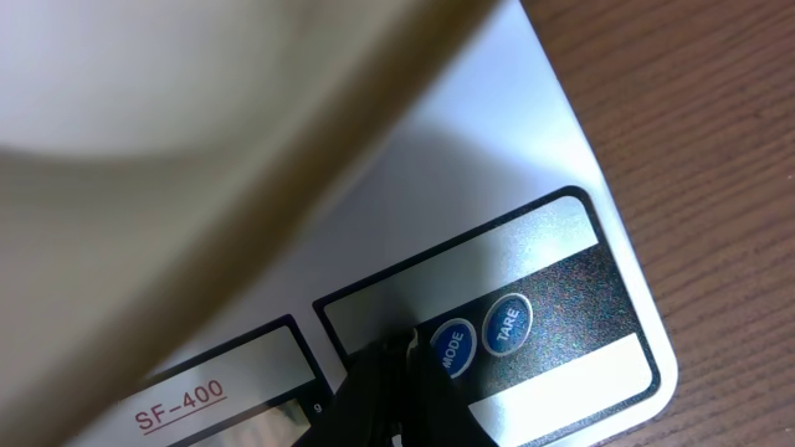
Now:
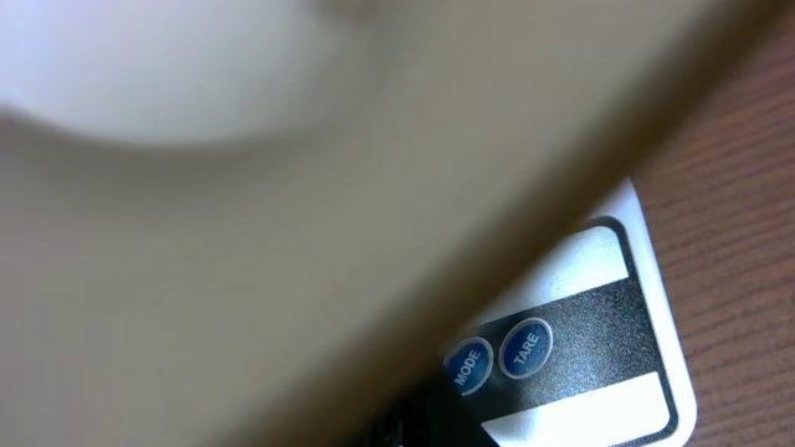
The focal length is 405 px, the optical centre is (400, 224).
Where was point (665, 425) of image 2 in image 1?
[648, 384]
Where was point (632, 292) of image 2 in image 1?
[604, 257]
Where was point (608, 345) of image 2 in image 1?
[586, 312]
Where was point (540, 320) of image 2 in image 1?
[519, 295]
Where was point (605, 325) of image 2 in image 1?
[581, 293]
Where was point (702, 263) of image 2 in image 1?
[669, 225]
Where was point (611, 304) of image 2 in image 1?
[585, 272]
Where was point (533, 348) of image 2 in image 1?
[514, 323]
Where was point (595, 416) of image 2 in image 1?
[581, 384]
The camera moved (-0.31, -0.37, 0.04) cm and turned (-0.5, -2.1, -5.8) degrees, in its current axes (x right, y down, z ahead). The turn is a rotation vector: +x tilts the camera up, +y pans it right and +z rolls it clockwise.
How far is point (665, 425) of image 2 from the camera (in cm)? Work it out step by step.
Match in image 1: (648, 384)
Lens distortion: small
Corrected for the turn = (648, 384) rotated by (0.5, 2.1, 5.8) degrees = (650, 409)
Parallax in y = 409 − 425 = -16 px
Pixels from centre = 409 − 224 = 185 px
Depth = (focal length × move down − pixels from centre × move ahead) ÷ parallax = (405 × (-0.37) − 185 × 0.04) ÷ (-16) = (-149.85 − 7.4) ÷ (-16) = -157.25 ÷ (-16) = 9.8 cm
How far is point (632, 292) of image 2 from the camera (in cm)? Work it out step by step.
Match in image 1: (604, 257)
Lens distortion: small
Corrected for the turn = (604, 257) rotated by (0.5, 2.1, 5.8) degrees = (618, 276)
Parallax in y = 276 − 292 = -16 px
Pixels from centre = 276 − 224 = 52 px
Depth = (focal length × move down − pixels from centre × move ahead) ÷ parallax = (405 × (-0.37) − 52 × 0.04) ÷ (-16) = (-149.85 − 2.08) ÷ (-16) = -151.93 ÷ (-16) = 9.5 cm
